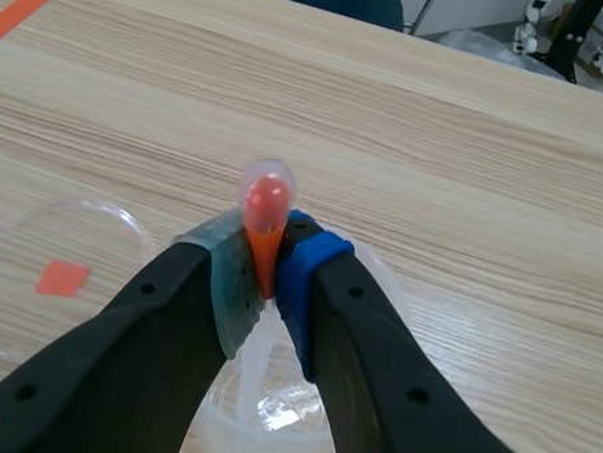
### Pick the farther one: the spot at pixel column 491, row 231 or the spot at pixel column 105, row 392.
spot at pixel column 491, row 231

### does the dropper sit further than 20 cm away from the lens
No

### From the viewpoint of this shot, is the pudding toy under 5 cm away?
Not visible

